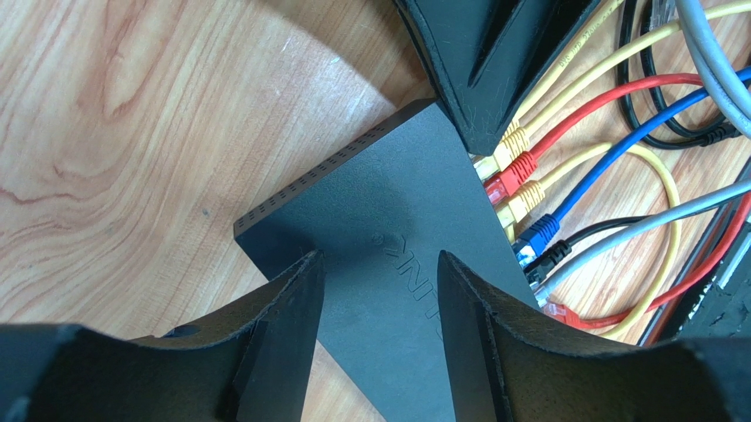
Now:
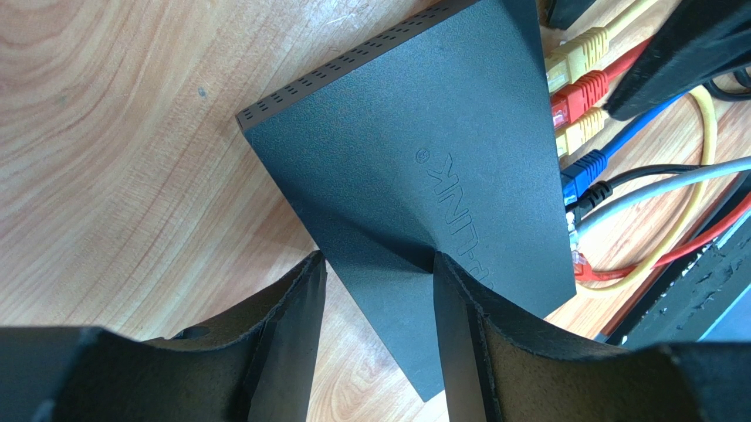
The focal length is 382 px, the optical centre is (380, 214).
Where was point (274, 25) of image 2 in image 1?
[254, 158]
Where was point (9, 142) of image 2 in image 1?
[74, 263]
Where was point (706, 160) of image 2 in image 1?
[674, 204]
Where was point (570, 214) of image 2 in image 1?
[532, 273]
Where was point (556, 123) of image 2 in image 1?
[494, 200]
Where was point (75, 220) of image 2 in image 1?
[116, 316]
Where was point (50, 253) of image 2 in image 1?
hidden
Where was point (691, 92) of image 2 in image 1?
[630, 151]
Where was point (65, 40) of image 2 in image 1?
[112, 191]
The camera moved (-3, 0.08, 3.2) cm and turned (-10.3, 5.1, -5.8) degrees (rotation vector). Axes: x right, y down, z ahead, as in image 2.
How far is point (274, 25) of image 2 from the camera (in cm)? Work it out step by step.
Same point in image 1: (254, 158)
Lens distortion: small
With the camera's turn undone = (254, 158) rotated by (10.3, -5.1, 5.8) degrees = (218, 66)
Shift in x = 218 − 274 = -56 px
Pixels from centre = 218 − 380 = -162 px
Depth = (focal length × move right − pixels from centre × move ahead) ÷ shift = (382 × (-3) − (-162) × 3.2) ÷ (-56) = (-1146 − (-518.4)) ÷ (-56) = -627.6 ÷ (-56) = 11.2 cm
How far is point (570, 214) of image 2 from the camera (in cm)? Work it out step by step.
Same point in image 1: (532, 273)
Lens distortion: small
With the camera's turn undone = (532, 273) rotated by (10.3, -5.1, 5.8) degrees = (489, 216)
Shift in x = 489 − 570 = -81 px
Pixels from centre = 489 − 380 = 109 px
Depth = (focal length × move right − pixels from centre × move ahead) ÷ shift = (382 × (-3) − 109 × 3.2) ÷ (-81) = (-1146 − 348.8) ÷ (-81) = -1494.8 ÷ (-81) = 18.5 cm
